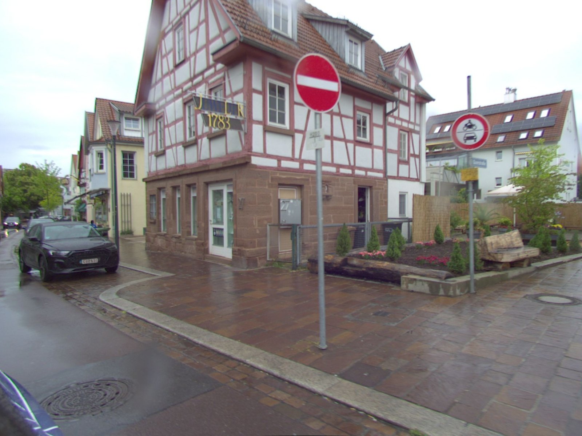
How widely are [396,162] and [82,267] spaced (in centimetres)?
1274

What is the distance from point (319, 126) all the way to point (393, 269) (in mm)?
4004

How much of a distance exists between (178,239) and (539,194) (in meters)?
14.0

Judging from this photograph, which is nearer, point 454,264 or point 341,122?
point 341,122

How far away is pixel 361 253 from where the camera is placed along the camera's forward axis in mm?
9287

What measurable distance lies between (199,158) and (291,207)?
136 inches

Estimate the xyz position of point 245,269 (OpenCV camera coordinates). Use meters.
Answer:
(-1.15, 1.28, 9.39)

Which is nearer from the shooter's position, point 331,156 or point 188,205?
point 331,156

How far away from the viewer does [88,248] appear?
9557mm

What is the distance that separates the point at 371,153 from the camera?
42.6 feet

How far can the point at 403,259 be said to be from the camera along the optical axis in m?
7.92

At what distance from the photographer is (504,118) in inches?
216

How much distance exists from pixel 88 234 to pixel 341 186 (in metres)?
7.37

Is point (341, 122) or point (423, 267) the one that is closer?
point (341, 122)

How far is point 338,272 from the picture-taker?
8627mm

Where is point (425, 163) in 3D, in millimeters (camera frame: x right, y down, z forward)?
(6812, -2683, 18048)

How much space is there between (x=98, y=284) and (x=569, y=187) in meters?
16.0

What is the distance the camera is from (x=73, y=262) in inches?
373

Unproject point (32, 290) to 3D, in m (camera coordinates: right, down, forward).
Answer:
(-5.67, 1.55, 8.28)

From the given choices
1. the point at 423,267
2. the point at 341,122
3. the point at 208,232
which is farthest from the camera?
the point at 208,232

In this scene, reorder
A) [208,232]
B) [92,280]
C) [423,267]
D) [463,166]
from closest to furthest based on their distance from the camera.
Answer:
[423,267]
[92,280]
[208,232]
[463,166]

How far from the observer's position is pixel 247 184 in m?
9.42

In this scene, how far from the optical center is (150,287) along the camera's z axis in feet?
84.6
